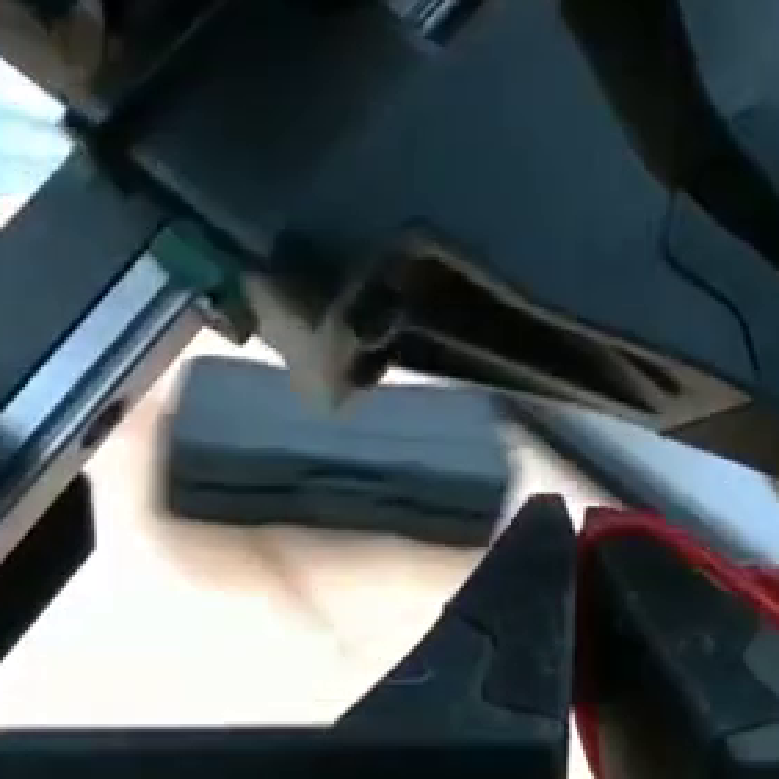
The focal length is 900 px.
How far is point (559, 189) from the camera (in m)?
0.071
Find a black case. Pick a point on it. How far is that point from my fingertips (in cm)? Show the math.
Where the fingertips would meet: at (580, 539), depth ≈ 10.9 cm
Black case: at (388, 465), depth ≈ 39.3 cm
Forward = object depth - fingertip depth = 39.3 - 10.9 = 28.4 cm
Right of the fingertips ≈ -5.7 cm
Down from the fingertips ≈ 1.6 cm
Straight-line distance = sqrt(forward^2 + right^2 + down^2) = sqrt(28.4^2 + (-5.7)^2 + 1.6^2) = 29.0 cm
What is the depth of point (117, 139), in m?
0.065
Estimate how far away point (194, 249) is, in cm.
7.2
